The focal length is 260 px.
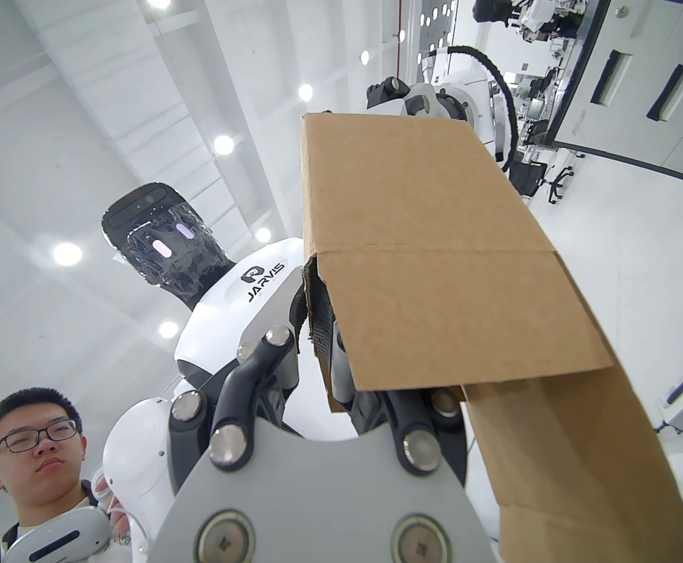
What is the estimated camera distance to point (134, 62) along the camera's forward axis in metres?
2.400

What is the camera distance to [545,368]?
0.066 metres

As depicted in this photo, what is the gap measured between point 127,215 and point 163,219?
5.4cm

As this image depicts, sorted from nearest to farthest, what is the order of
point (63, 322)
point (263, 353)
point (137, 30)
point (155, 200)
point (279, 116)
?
point (263, 353)
point (155, 200)
point (137, 30)
point (63, 322)
point (279, 116)

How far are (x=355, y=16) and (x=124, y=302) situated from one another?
6419 millimetres

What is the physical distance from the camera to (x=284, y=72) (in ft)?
13.341

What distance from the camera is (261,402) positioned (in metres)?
0.075

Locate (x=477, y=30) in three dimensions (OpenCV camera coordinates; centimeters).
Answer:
(304.9, -493.1, 464.5)

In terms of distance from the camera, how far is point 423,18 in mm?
5357

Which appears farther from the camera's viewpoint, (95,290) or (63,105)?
(95,290)

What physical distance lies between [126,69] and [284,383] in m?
3.667

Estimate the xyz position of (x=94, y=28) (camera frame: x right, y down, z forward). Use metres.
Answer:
(-2.102, -2.243, 2.033)

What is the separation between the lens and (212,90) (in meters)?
3.295

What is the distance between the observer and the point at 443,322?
0.073 m

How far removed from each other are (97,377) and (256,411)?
438.3 cm

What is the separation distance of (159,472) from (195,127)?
386.2cm

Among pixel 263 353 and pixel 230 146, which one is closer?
pixel 263 353

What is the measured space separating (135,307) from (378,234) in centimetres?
401.7

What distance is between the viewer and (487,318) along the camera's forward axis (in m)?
0.074

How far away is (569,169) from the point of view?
3064mm

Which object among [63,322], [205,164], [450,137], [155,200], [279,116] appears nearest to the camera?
[450,137]

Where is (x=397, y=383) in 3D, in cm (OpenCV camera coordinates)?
(1.8, 2.8, 6.4)

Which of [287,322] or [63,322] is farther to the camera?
[63,322]
